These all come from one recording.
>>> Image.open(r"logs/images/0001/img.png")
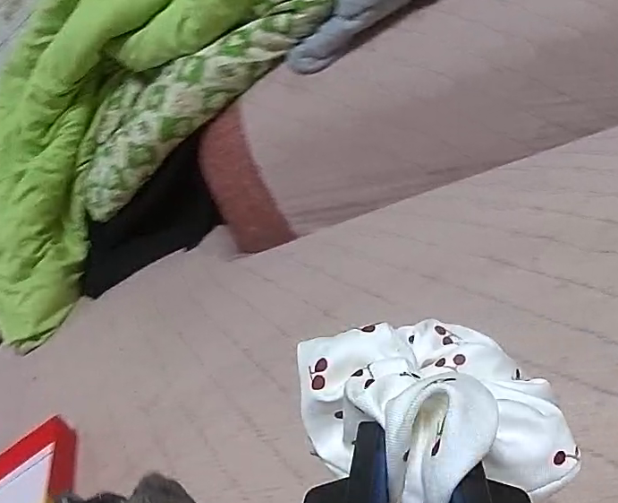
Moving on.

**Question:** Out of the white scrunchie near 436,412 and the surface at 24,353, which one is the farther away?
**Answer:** Depth comparison of the white scrunchie near 436,412 and the surface at 24,353: the farther is the surface at 24,353.

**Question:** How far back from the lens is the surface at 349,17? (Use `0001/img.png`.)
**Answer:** The depth of the surface at 349,17 is 0.550 meters.

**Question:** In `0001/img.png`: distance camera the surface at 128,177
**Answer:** The camera is separated from the surface at 128,177 by 0.707 meters.

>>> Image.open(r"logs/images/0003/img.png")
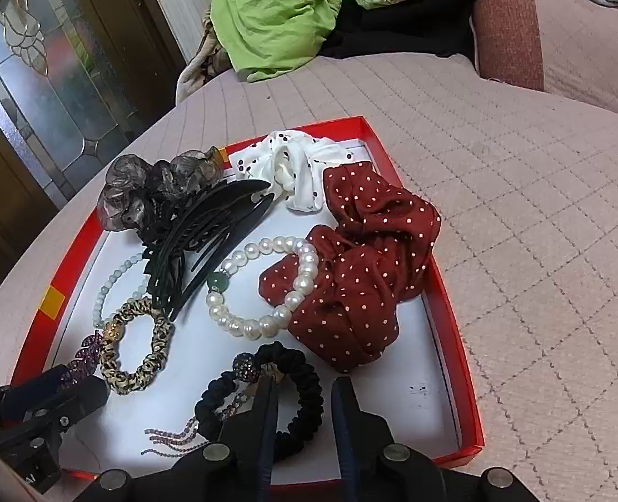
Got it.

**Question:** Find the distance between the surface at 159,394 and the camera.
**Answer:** From the lens, the surface at 159,394 is about 0.155 meters away.

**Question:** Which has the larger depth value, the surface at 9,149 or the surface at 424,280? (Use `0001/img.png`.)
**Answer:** Of the pair the surface at 9,149 and the surface at 424,280, the one farther out is the surface at 9,149.

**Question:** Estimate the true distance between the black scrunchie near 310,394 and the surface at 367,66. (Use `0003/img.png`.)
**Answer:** Measured in 3D, the distance from the black scrunchie near 310,394 to the surface at 367,66 is 0.463 meters.

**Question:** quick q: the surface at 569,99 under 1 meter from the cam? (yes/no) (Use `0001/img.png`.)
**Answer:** Yes

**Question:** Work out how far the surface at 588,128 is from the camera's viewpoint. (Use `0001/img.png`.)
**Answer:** Relative to the camera, the surface at 588,128 sits at a depth of 0.507 meters.

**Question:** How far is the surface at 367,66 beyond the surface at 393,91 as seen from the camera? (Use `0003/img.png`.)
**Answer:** The surface at 367,66 is farther from the camera than the surface at 393,91 by 0.067 meters.

